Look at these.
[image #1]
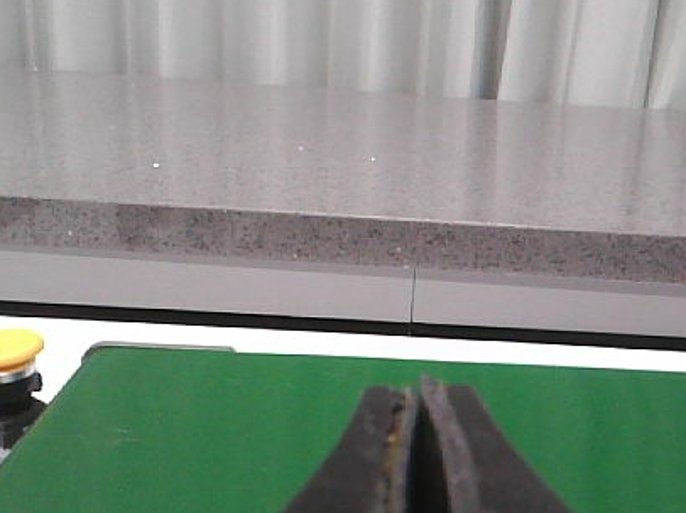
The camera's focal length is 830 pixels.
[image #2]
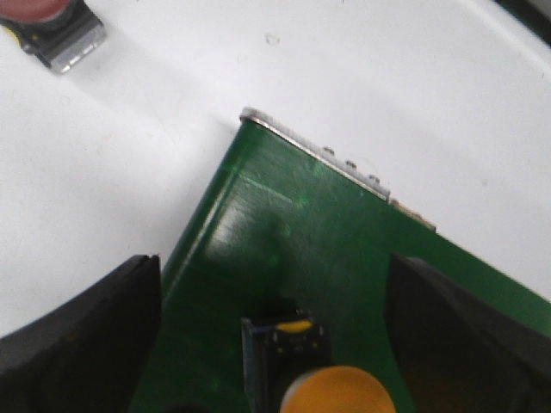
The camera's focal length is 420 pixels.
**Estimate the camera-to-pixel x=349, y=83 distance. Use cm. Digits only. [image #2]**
28.2

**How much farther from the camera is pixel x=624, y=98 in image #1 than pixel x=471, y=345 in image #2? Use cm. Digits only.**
107.1

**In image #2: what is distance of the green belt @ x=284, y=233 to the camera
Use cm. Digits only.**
19.6

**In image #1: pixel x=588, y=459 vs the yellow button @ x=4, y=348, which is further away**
yellow button @ x=4, y=348

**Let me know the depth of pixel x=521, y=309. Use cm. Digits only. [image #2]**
22.8

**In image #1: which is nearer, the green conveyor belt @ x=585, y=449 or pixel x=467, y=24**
green conveyor belt @ x=585, y=449

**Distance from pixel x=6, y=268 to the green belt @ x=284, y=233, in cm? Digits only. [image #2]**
15.4

